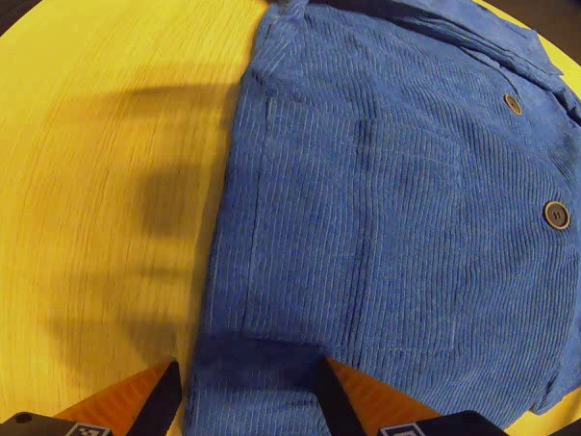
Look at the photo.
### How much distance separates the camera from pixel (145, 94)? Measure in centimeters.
Its depth is about 16.2 cm.

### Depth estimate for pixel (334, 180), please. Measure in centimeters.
Approximately 15.4 cm.

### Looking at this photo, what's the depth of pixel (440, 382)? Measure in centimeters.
Depth: 13.1 cm.

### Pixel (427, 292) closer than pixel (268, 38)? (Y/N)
Y.

